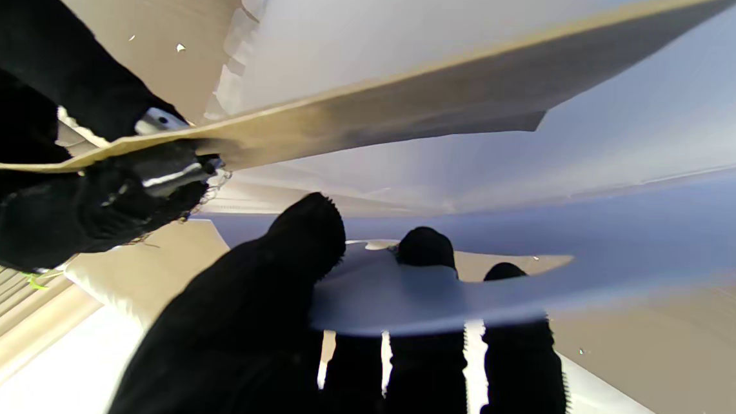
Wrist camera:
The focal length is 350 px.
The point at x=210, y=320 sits 6.0 centimetres from the camera.
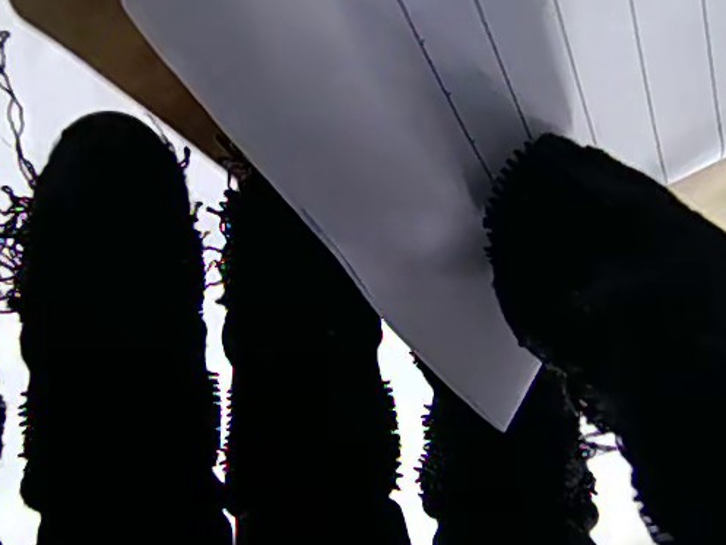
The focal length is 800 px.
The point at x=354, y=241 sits 10.2 centimetres from the camera.
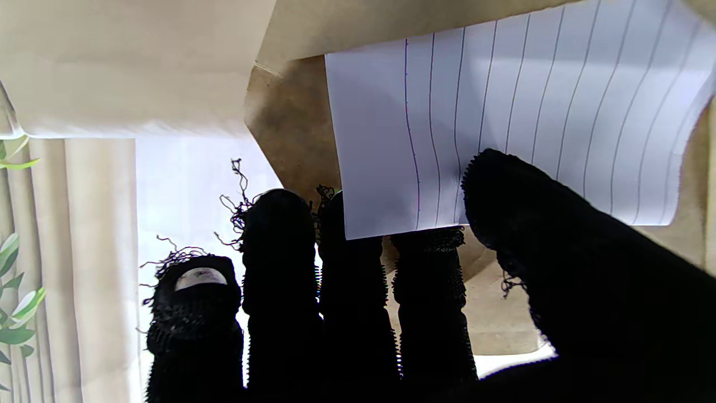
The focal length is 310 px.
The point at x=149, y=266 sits 43.6 centimetres from the camera.
